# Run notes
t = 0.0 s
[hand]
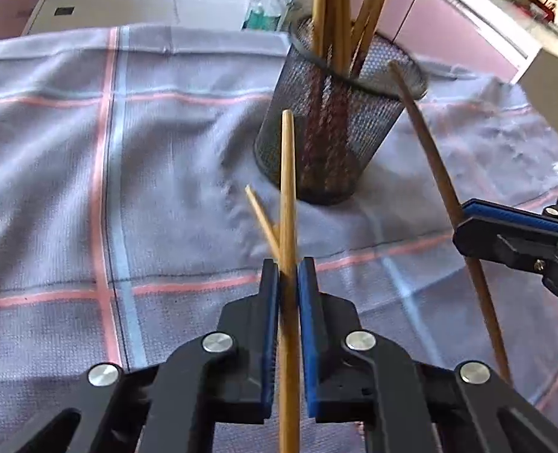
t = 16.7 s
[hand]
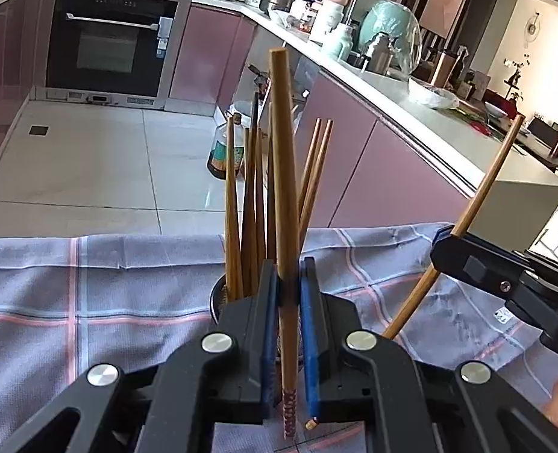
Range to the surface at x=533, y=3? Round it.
Depth: 316 centimeters.
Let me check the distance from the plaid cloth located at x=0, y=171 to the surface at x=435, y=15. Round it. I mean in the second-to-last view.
101 centimeters
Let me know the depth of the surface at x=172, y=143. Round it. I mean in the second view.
It's 200 centimeters away.
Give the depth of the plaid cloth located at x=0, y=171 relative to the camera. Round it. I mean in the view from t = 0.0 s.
About 17 centimeters.
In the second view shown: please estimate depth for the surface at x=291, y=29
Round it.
Estimated at 158 centimeters.
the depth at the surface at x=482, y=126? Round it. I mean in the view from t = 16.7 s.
The surface at x=482, y=126 sits about 114 centimeters away.
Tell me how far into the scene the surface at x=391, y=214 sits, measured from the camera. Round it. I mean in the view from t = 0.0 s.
I'd say 26 centimeters.
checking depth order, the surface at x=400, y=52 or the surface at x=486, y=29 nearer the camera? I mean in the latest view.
That's the surface at x=400, y=52.
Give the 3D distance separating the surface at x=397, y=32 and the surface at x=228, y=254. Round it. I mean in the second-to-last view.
~103 centimeters
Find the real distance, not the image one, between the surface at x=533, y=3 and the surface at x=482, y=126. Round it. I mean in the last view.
About 394 centimeters apart.
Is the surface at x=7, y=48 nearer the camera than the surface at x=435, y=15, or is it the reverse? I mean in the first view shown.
The surface at x=7, y=48 is nearer the lens.
